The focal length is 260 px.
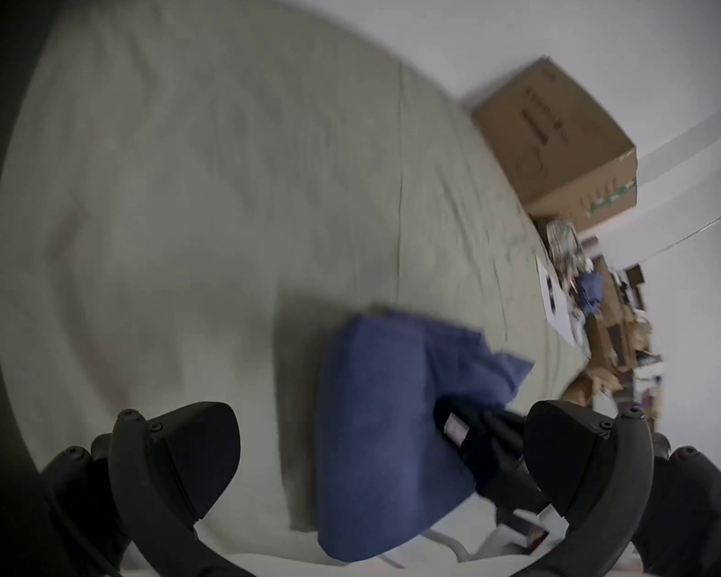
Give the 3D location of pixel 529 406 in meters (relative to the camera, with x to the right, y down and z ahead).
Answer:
(0.279, 0.205, 0.348)

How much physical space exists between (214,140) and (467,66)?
1.119 metres

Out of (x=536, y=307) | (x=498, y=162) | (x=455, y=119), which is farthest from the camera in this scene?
(x=498, y=162)

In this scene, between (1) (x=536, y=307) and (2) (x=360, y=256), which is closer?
(2) (x=360, y=256)

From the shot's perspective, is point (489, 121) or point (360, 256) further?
point (489, 121)

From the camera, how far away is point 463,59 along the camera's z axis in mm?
720

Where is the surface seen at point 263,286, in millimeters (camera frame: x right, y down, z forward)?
(-69, -1, 179)

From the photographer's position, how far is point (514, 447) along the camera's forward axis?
5.84 inches

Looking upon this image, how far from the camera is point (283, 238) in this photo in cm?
20.2

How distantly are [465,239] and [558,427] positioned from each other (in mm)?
360

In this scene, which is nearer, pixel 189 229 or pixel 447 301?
pixel 189 229

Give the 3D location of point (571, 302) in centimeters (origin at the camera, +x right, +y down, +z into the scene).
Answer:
(79.4, 6.4, 77.3)

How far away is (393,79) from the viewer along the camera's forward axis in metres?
0.518

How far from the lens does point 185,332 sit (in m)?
0.137

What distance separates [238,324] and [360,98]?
16.27 inches

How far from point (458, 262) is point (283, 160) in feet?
0.840

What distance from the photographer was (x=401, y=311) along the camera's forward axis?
23.9 centimetres

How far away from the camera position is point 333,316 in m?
0.204

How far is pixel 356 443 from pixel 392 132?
42.9 centimetres

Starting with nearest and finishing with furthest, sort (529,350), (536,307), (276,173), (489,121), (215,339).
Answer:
1. (215,339)
2. (276,173)
3. (529,350)
4. (536,307)
5. (489,121)

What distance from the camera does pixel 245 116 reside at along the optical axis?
218 millimetres

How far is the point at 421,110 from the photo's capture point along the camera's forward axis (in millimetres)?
522

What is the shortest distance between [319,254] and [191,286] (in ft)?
0.346
